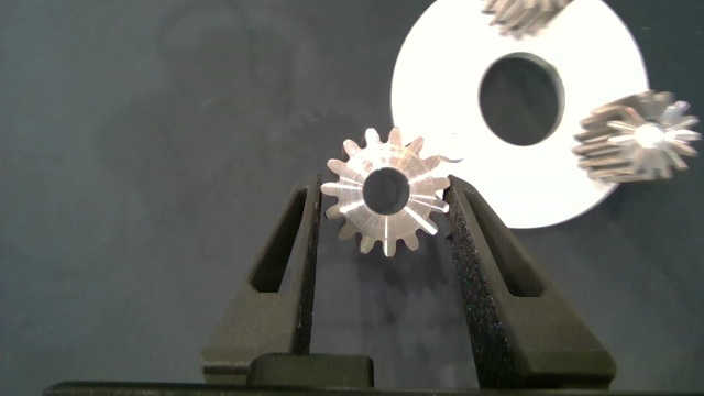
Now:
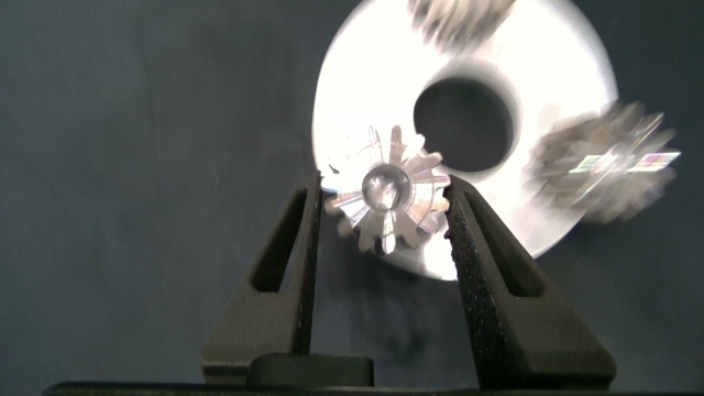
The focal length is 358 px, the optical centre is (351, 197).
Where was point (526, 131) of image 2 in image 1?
[569, 109]
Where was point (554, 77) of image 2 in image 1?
[597, 66]
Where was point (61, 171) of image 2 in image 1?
[176, 118]
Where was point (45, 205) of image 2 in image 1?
[161, 146]
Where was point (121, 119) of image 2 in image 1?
[229, 78]
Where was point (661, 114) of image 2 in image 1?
[686, 103]
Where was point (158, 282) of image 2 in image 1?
[251, 218]
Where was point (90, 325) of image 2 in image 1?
[191, 251]
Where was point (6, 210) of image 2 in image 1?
[129, 149]
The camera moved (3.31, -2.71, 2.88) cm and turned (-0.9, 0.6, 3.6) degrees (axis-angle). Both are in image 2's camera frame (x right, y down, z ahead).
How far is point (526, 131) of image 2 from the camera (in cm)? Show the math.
Same point in image 1: (569, 109)
Lens distortion: small
With the camera's turn undone = (569, 109) rotated by (0.9, -0.6, -3.6) degrees = (559, 90)
Disparity in y = 90 - 131 = -41 px
Pixels from centre = 90 - 197 = -107 px
Depth = (focal length * move down - pixels from centre * move ahead) / disparity = (358 * (-2.71) - (-107) * 2.88) / (-41) = (-970.18 - (-308.16)) / (-41) = -662.02 / (-41) = 16.1 cm
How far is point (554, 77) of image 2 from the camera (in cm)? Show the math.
Same point in image 1: (597, 66)
Lens distortion: small
With the camera's turn undone = (597, 66) rotated by (0.9, -0.6, -3.6) degrees = (584, 45)
Disparity in y = 45 - 77 = -32 px
Pixels from centre = 45 - 197 = -152 px
Depth = (focal length * move down - pixels from centre * move ahead) / disparity = (358 * (-2.71) - (-152) * 2.88) / (-32) = (-970.18 - (-437.76)) / (-32) = -532.42 / (-32) = 16.6 cm
